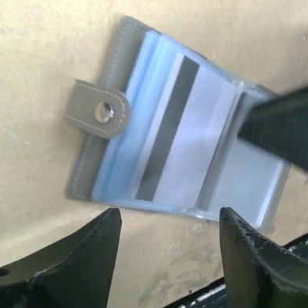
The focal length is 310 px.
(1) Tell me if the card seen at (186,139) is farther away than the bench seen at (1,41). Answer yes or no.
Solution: Yes.
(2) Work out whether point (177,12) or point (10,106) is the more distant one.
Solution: Point (177,12).
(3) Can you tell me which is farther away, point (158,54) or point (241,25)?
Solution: Point (241,25).
